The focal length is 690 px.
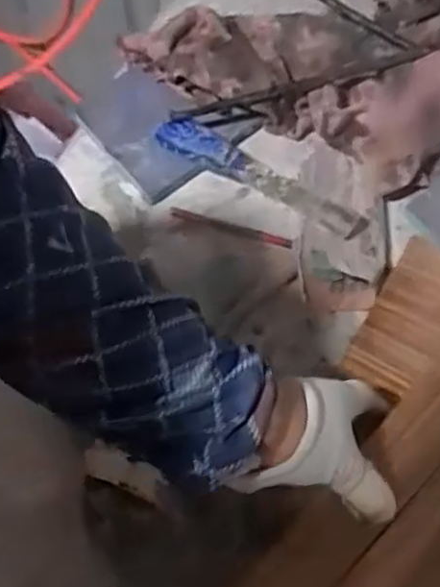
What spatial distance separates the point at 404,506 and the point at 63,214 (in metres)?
0.268

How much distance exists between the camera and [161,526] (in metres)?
0.426

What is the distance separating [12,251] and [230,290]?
25.7 centimetres

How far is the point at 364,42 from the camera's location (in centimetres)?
61.1

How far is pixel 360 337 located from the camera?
0.519 meters

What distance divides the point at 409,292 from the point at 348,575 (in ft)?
0.733

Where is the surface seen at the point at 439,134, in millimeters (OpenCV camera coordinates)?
(179, -123, 597)

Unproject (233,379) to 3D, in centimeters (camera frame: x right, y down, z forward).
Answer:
(0.7, 4.4, 34.4)

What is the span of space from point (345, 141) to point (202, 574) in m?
0.365

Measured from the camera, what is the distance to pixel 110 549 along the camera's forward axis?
43.1 cm

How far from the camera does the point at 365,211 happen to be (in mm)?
560

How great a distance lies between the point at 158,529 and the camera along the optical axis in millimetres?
426

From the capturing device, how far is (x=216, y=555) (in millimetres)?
420

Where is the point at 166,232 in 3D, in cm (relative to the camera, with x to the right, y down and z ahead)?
(-4.2, -4.4, 57.5)

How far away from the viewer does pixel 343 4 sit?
63.7 centimetres

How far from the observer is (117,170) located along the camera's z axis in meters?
0.600
